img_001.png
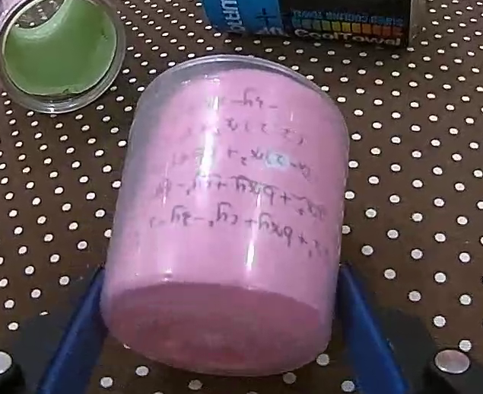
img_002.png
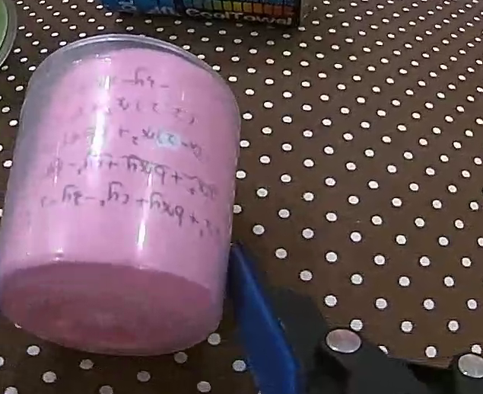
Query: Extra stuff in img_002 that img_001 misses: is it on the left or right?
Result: right
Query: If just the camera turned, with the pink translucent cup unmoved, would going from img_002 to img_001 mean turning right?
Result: no
